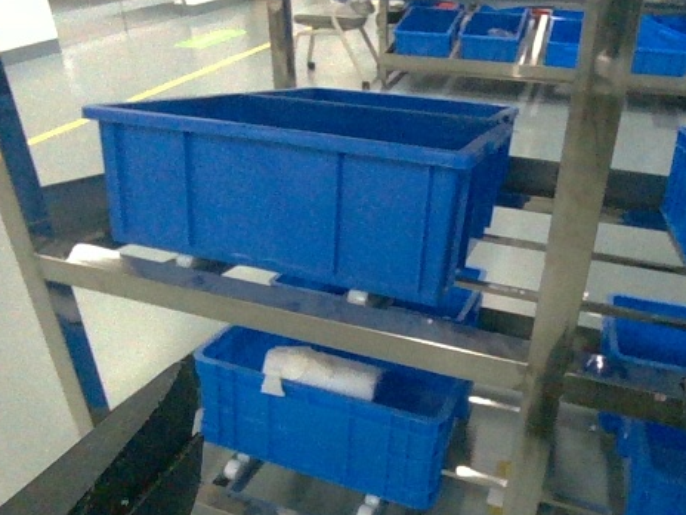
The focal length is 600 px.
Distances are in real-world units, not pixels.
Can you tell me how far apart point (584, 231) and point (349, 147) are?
247 mm

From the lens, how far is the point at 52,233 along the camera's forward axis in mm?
783

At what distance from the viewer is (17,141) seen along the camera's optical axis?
0.718 metres

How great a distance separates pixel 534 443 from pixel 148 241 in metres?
0.511

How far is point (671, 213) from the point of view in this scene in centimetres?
95.7

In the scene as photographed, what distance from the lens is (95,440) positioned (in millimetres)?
81

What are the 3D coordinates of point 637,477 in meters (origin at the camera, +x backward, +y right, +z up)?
(-0.784, 0.403, -0.302)

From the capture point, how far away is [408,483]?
88.5 cm

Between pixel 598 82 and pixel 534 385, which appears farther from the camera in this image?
pixel 534 385

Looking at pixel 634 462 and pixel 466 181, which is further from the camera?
pixel 634 462

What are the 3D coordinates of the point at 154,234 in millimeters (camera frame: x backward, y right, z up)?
(-755, -230, 28)

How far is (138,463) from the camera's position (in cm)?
8.1

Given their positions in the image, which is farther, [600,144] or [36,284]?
[36,284]

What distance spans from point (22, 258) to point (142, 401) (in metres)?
0.777

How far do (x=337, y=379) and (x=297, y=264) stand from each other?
0.278 metres

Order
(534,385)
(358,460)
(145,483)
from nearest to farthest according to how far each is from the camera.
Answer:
(145,483) < (534,385) < (358,460)

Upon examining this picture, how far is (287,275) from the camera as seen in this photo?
78.3cm

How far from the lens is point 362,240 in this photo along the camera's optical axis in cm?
64.2

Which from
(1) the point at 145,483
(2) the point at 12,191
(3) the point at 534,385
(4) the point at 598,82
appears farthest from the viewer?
(2) the point at 12,191

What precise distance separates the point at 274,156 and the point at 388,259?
0.542ft

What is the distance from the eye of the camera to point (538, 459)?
611mm

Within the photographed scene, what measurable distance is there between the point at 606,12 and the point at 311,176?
1.103 ft

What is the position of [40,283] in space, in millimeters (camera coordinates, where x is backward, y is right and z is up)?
(-793, -383, -33)
